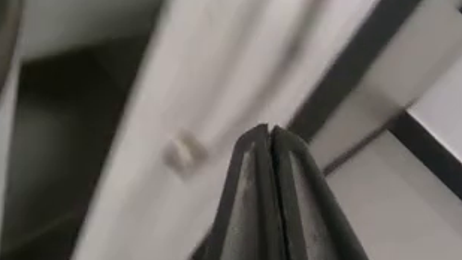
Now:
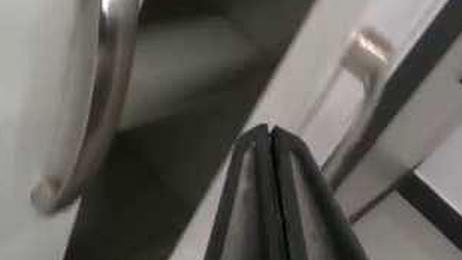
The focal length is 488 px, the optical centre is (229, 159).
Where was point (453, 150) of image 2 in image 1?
[449, 88]
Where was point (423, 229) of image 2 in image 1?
[415, 169]
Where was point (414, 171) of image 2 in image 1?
[408, 110]
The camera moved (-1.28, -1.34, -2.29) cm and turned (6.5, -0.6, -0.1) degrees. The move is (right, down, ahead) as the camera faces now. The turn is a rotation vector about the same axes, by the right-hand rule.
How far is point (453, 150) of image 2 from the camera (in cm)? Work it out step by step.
Same point in image 1: (449, 88)
Lens distortion: small
Without the rotation = (449, 88) rotated by (-6.5, 0.6, 0.1) degrees = (453, 144)
Parallax in y = 144 − 150 = -6 px, too small to triangulate
Depth by eye ≈ 107.1 cm
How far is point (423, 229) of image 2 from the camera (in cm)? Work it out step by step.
Same point in image 1: (415, 169)
Lens distortion: small
Without the rotation = (415, 169) rotated by (-6.5, 0.6, 0.1) degrees = (422, 225)
Parallax in y = 225 − 229 = -4 px, too small to triangulate
Depth by eye ≈ 115.5 cm
